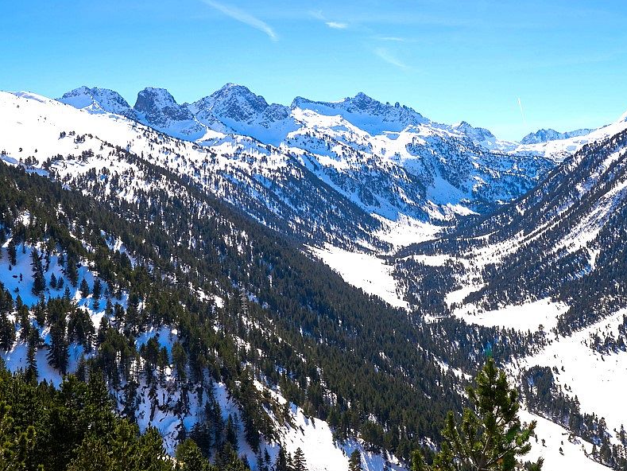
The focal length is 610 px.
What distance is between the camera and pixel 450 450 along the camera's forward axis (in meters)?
12.5

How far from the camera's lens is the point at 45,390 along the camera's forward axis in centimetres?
6356

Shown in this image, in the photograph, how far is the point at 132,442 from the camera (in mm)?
26652

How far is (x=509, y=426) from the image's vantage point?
12.4 m

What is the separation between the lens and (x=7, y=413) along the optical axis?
17564mm

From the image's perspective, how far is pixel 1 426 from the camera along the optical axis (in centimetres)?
1672

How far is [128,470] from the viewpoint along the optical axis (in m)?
25.5
